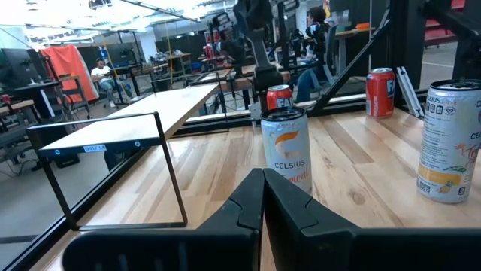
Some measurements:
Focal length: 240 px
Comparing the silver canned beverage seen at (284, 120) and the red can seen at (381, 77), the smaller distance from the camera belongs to the silver canned beverage.
